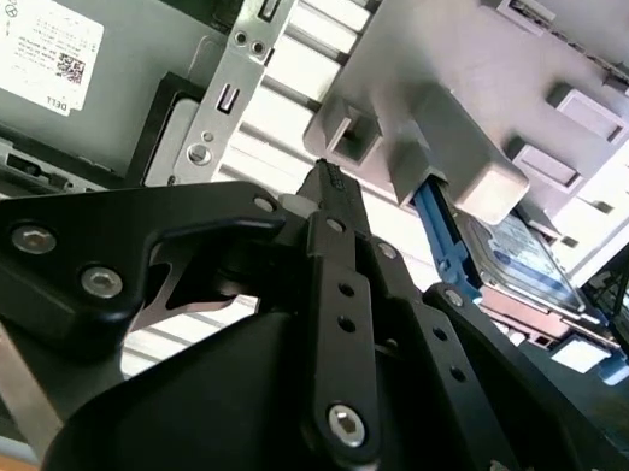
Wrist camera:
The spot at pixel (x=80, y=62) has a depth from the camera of 18.2 centimetres.
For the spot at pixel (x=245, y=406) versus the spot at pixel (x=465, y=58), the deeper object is the spot at pixel (x=465, y=58).
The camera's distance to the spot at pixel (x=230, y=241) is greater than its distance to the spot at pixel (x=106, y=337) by 3.4 centimetres.
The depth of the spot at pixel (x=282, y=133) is 36.6 centimetres.
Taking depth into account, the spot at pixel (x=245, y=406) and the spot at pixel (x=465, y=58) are 32.3 centimetres apart.
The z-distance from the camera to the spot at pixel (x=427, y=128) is 32.6 centimetres.
